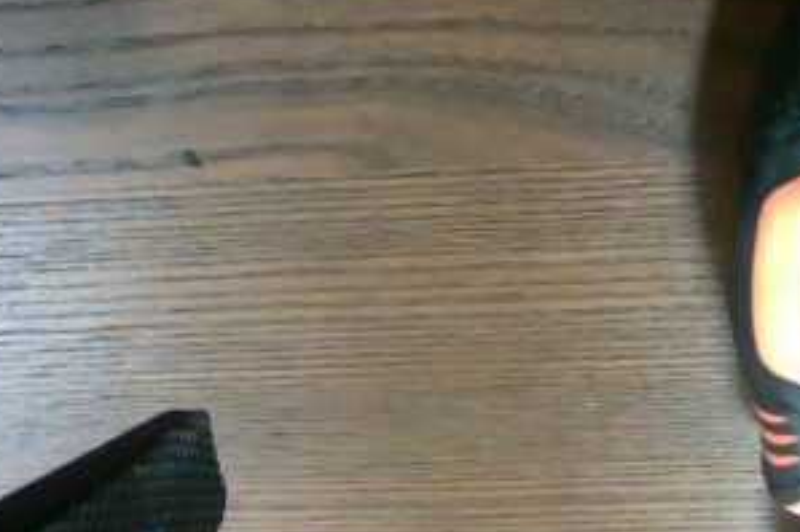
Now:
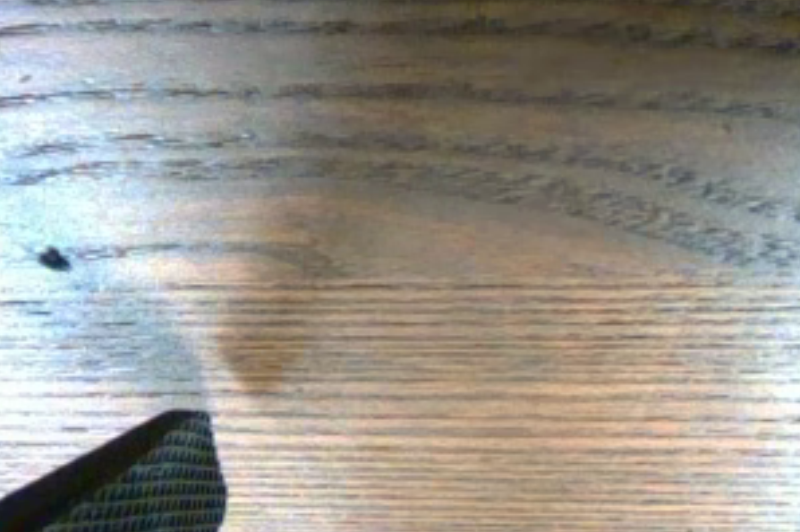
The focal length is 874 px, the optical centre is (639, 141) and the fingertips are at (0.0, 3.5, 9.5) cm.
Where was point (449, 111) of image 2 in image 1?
[479, 38]
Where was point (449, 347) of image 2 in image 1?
[469, 224]
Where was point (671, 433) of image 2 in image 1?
[629, 292]
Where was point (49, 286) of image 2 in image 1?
[185, 183]
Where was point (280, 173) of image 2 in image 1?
[360, 87]
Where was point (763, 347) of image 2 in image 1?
[691, 215]
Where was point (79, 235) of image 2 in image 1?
[214, 140]
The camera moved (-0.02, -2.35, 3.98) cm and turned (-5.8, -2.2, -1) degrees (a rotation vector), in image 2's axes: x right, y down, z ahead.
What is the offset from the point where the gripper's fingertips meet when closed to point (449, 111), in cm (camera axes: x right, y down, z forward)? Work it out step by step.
Match in image 1: (479, 38)
Lens distortion: small
Corrected for the turn = (479, 38) rotated by (5.8, 2.2, 1) degrees = (514, -55)
Parallax in y = -55 - 111 = -166 px
Pixels from centre = -55 - 141 = -196 px
Depth = (focal length × move down - pixels from centre × move ahead) / parallax = (874 × (-2.35) - (-196) × 3.98) / (-166) = (-2053.9 - (-780.08)) / (-166) = -1273.82 / (-166) = 7.7 cm
Right of the camera = (x - centre x) × depth / focal length = (449 - 639) × 7.7 / 874 = -1.7 cm
Down from the camera = (y - centre y) × depth / focal length = (111 - 141) × 7.7 / 874 = -0.3 cm
Offset = (right, down, depth) - fingertips = (-1.7, -0.3, 7.7) - (0.0, 3.5, 9.5) = (-1.7, -3.8, -1.8) cm
Between the fingers? no
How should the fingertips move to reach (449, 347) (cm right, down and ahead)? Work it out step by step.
Match in image 1: (469, 224)
Lens distortion: small
Corrected for the turn = (469, 224) rotated by (5.8, 2.2, 1) degrees = (504, 132)
Parallax in y = 132 - 347 = -215 px
Pixels from centre = 132 - 141 = -9 px
Depth = (focal length × move down - pixels from centre × move ahead) / parallax = (874 × (-2.35) - (-9) × 3.98) / (-215) = (-2053.9 - (-35.82)) / (-215) = -2018.08 / (-215) = 9.4 cm
Right of the camera = (x - centre x) × depth / focal length = (449 - 639) × 9.4 / 874 = -2.0 cm
Down from the camera = (y - centre y) × depth / focal length = (347 - 141) × 9.4 / 874 = 2.2 cm
Offset = (right, down, depth) - fingertips = (-2.0, 2.2, 9.4) - (0.0, 3.5, 9.5) = (-2.0, -1.3, -0.1) cm
Between the fingers? maybe
